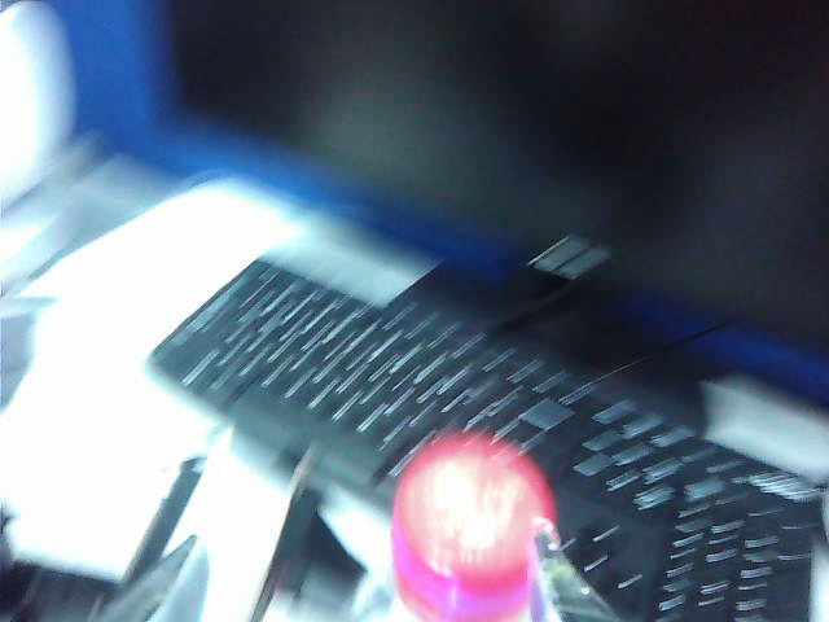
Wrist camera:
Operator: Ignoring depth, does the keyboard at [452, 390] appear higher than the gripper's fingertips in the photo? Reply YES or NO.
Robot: YES
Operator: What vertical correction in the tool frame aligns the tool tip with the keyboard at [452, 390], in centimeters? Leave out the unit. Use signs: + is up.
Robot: -18.0
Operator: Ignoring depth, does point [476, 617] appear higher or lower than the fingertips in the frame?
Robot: lower
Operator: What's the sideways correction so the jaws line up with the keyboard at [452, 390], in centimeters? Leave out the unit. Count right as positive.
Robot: 2.5
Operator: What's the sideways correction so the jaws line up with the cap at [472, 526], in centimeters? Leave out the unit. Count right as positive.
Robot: 1.9
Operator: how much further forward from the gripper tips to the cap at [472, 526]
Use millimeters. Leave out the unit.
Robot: 16
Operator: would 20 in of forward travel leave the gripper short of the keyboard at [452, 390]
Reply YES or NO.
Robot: NO
